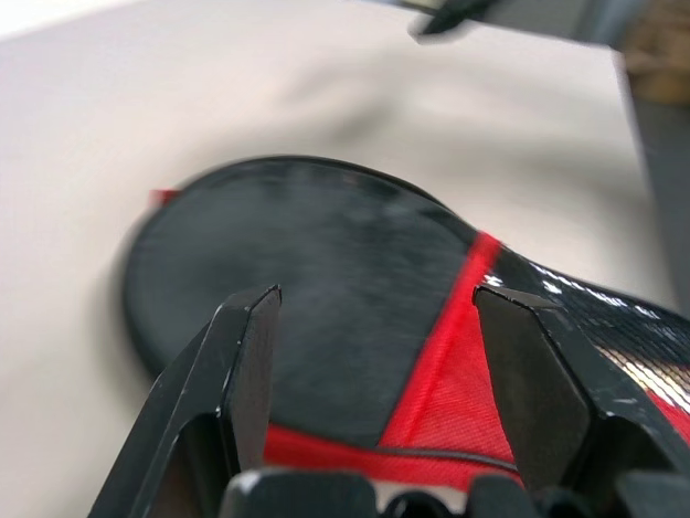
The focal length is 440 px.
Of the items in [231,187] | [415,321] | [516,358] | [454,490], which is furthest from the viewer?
[231,187]

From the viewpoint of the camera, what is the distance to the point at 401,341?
18.6 cm

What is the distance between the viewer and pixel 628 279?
251mm

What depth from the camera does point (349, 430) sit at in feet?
0.52

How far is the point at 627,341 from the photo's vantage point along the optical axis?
0.19 m

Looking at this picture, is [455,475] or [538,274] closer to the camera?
[455,475]

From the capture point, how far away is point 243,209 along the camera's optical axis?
0.823 ft

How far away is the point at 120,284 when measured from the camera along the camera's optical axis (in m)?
0.21

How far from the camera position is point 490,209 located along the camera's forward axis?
291 mm

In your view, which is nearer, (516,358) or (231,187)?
(516,358)

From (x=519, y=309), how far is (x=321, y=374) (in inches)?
4.23

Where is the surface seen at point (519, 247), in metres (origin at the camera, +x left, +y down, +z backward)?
(-0.107, -0.007, -0.267)

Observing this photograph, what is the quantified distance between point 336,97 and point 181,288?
0.26 meters

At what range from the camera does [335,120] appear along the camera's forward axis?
363 mm

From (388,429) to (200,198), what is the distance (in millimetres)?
170

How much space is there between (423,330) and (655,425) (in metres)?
0.13

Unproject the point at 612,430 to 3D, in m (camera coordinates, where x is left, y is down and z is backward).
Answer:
(-0.037, 0.024, -0.060)

